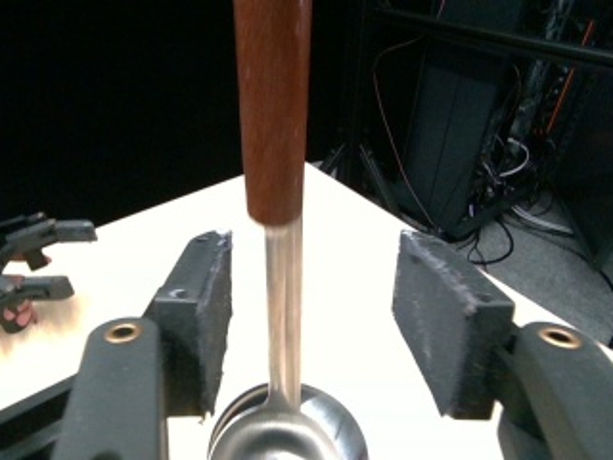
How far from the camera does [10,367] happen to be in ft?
1.277

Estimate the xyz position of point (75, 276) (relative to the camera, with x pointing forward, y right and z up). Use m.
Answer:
(0.493, -0.286, -0.058)

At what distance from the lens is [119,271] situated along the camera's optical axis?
50.3cm

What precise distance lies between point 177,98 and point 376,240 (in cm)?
75.9

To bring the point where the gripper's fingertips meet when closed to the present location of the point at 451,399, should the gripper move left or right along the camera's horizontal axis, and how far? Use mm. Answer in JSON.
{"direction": "right", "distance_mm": 27}

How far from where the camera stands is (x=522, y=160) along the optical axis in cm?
155.7

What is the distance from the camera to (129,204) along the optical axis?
43.76 inches

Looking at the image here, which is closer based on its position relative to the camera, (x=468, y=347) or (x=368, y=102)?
(x=468, y=347)

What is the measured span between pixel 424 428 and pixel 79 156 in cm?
94.8

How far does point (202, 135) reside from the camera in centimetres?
117.4

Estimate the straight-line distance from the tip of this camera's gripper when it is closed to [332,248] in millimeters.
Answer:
437

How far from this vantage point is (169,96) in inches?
41.33

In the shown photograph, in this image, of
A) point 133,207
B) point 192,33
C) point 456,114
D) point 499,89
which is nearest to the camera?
point 192,33

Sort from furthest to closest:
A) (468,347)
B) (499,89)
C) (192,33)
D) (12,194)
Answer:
1. (499,89)
2. (192,33)
3. (12,194)
4. (468,347)

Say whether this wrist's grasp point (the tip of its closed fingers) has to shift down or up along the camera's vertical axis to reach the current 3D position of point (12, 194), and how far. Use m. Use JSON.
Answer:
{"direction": "up", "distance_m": 0.088}

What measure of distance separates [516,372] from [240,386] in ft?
1.171

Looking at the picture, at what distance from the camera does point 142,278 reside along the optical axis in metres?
0.495

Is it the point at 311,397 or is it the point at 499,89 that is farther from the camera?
the point at 499,89

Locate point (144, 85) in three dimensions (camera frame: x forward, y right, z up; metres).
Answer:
(0.991, -0.398, 0.355)

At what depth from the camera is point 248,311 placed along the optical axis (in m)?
0.462

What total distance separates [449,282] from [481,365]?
0.049 ft

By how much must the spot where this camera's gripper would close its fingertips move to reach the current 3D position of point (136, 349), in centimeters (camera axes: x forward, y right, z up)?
(-5.3, -2.5, -1.1)

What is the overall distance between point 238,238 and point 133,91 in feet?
2.091

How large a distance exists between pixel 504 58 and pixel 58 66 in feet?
3.644

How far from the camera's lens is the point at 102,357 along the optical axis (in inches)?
2.29

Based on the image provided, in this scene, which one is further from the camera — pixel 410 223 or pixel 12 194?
pixel 410 223

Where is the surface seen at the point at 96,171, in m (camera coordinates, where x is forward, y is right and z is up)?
(1.008, -0.529, 0.147)
